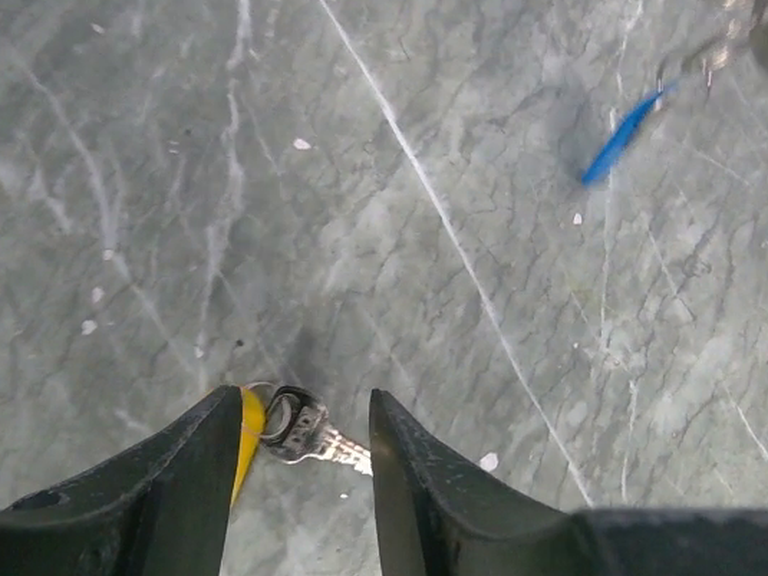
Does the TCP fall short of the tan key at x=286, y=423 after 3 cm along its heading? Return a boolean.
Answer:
false
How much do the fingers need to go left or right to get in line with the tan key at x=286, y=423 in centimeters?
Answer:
1.5 cm to the left
